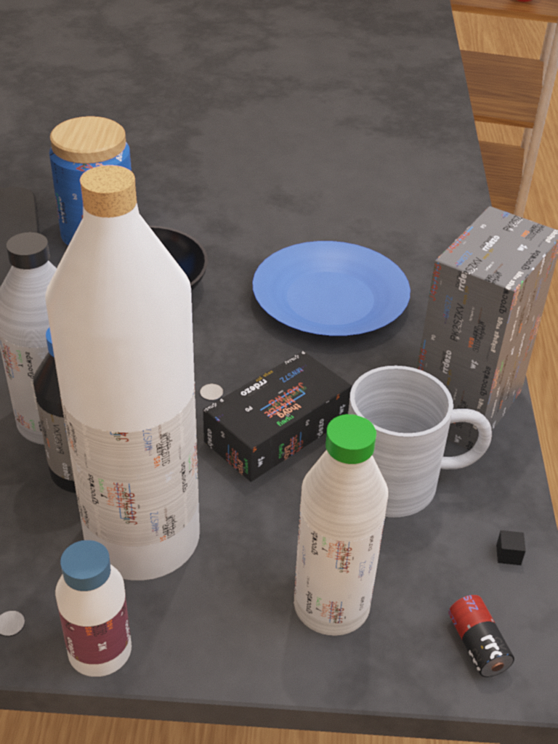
Question: If I'm looking through this camera, how far away is the box located at (487, 314)?
1) 1.800 meters
2) 0.732 meters
3) 2.823 meters
4) 1.148 meters
Answer: 2

Question: If I'm looking through this camera, how far away is the coin located at (11, 623)?
1) 1.479 meters
2) 0.679 meters
Answer: 2

Question: If I'm looking through this camera, how far away is the bottle located at (93, 609)?
1) 0.606 meters
2) 0.331 meters
Answer: 1

Question: If I'm looking through this camera, how far away is point (402, 123)?
1) 0.309 meters
2) 0.624 meters
3) 0.152 meters
4) 1.263 meters
Answer: 4

